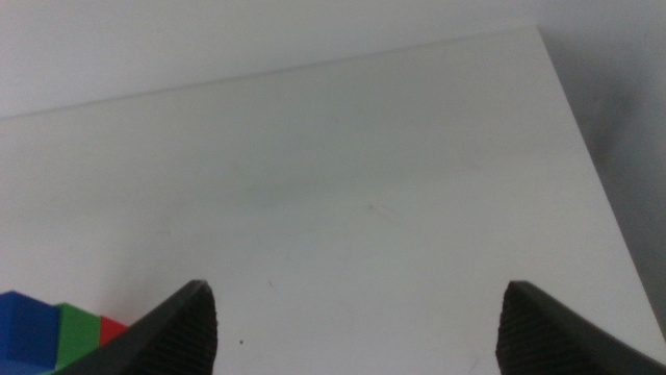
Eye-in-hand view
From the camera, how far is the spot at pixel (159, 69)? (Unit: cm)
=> Somewhere near 61.4 cm.
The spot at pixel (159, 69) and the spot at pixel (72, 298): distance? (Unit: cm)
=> It's about 29.9 cm.
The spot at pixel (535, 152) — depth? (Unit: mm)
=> It's roughly 491 mm from the lens.
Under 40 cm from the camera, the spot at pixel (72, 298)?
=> No
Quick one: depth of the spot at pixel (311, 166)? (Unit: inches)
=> It's roughly 21.1 in from the lens.
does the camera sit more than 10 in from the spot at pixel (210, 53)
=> Yes
